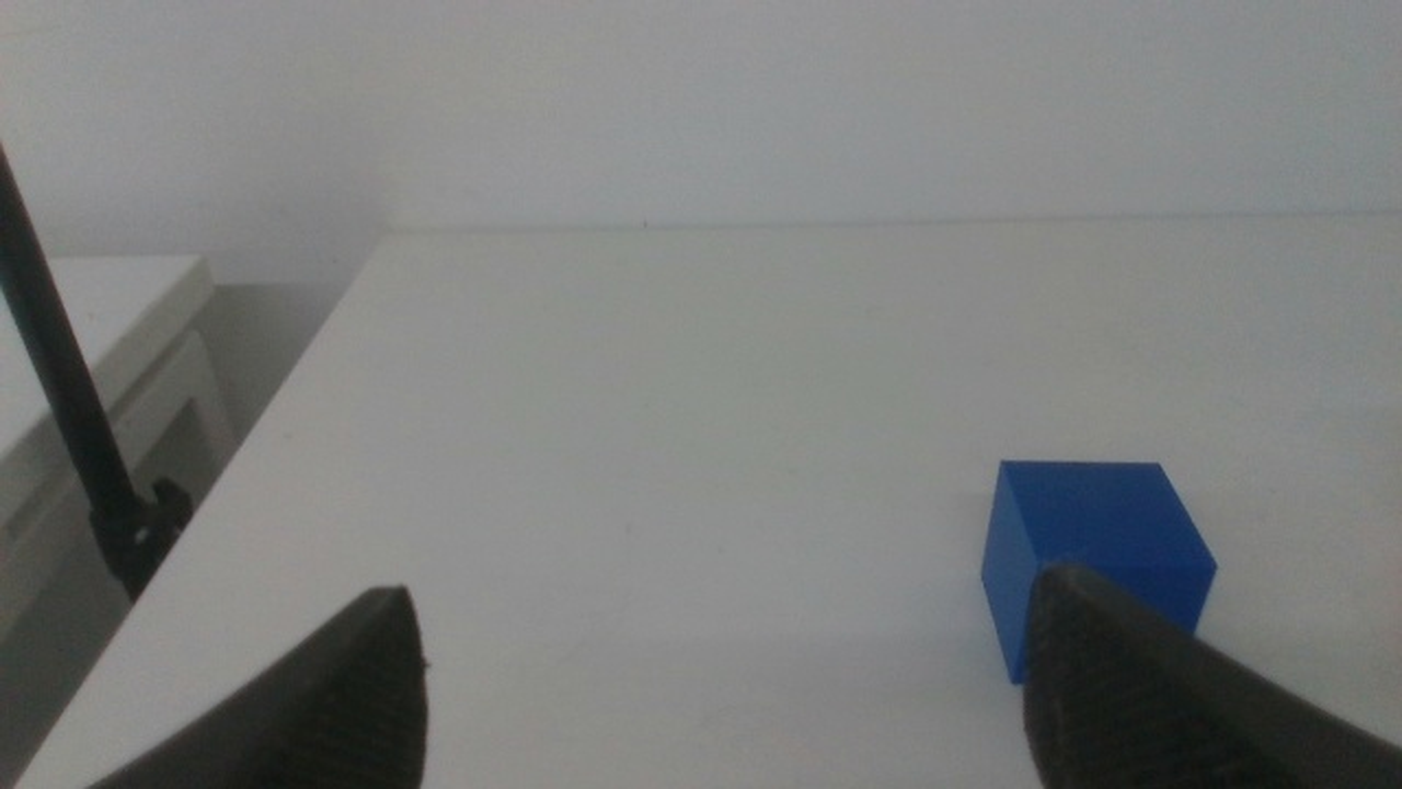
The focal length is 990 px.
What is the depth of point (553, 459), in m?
0.429
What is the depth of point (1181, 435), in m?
0.426
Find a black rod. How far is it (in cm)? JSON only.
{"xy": [31, 294], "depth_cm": 40.4}
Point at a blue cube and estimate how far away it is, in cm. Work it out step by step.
Position in the image: (1092, 513)
Edge pixels: (984, 579), (1191, 522)
Span in pixels = √((1191 − 984)² + (579 − 522)²) = 215 px
Actual span ≈ 7.0 cm
Depth = focal length × actual span / span in pixels = 990 × 7.0 / 215 = 32.2 cm
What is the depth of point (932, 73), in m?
0.575
